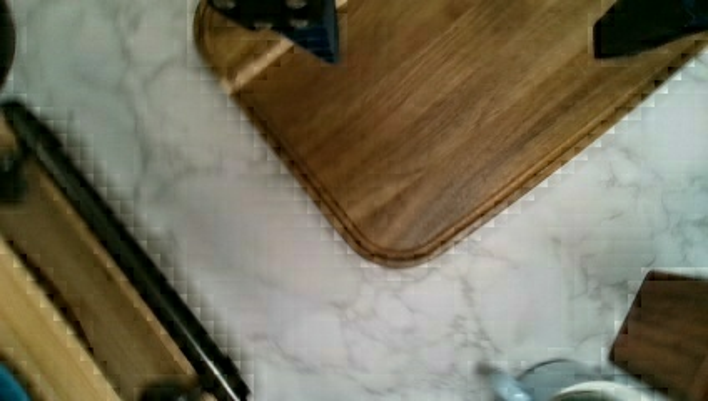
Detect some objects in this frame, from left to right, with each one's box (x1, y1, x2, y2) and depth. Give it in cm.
1. wooden cutting board: [195, 0, 705, 267], 43.8 cm
2. wooden tray: [609, 272, 708, 401], 37.5 cm

